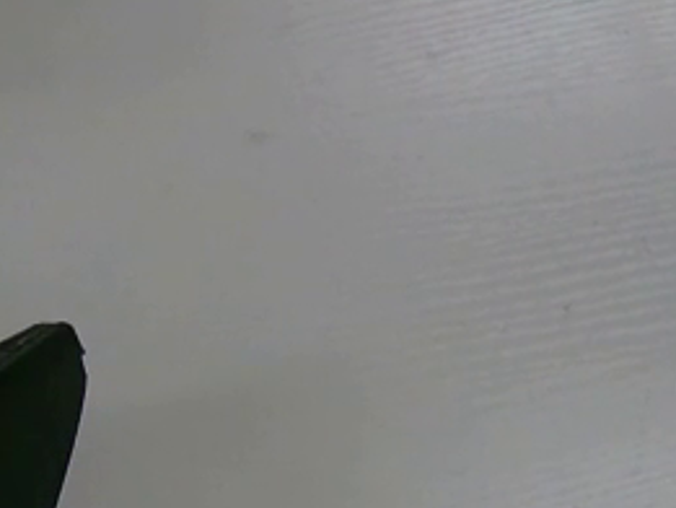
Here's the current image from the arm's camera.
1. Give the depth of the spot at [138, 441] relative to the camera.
Roughly 32.2 cm.
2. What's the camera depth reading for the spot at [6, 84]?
The camera is 30.5 cm from the spot at [6, 84].
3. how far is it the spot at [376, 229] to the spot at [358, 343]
roughly 3.7 cm
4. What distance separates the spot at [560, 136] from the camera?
Close to 32.7 cm.
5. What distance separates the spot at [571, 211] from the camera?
32.9 cm, roughly.
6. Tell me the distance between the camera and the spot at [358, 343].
It's about 32.6 cm away.
